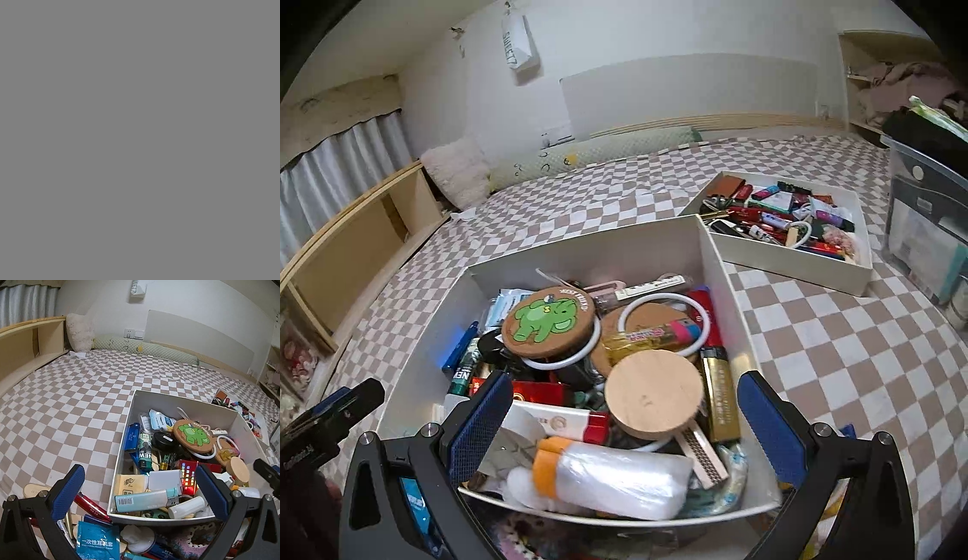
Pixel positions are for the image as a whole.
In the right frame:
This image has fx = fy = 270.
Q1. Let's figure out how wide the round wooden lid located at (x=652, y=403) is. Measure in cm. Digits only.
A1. 6.6

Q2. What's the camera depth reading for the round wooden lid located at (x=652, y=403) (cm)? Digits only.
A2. 16.1

